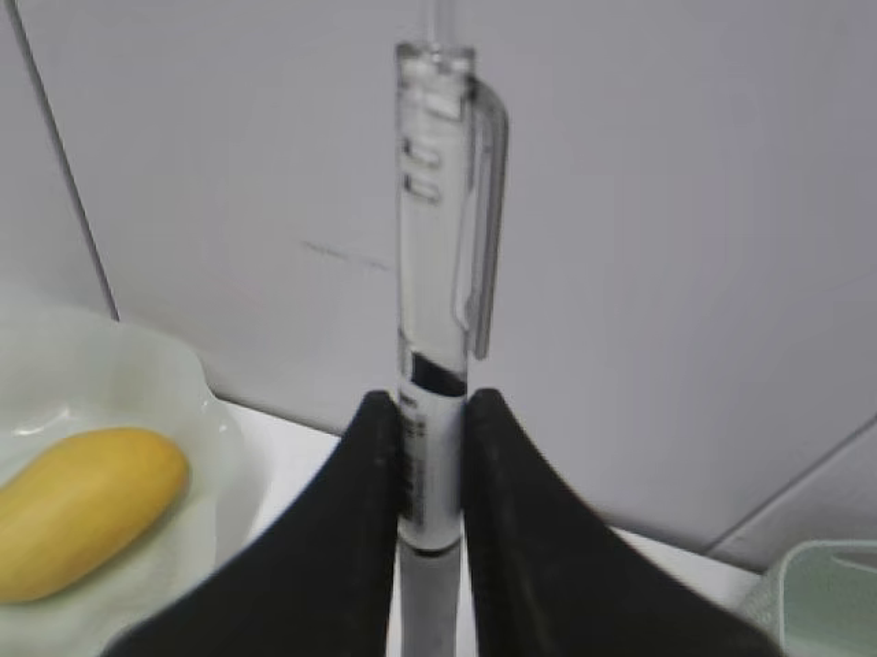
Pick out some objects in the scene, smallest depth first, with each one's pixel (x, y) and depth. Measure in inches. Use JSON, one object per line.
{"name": "yellow mango", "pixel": [91, 494], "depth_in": 13.7}
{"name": "light green container", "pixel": [820, 600], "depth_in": 14.4}
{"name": "white bowl", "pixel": [63, 372], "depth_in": 16.4}

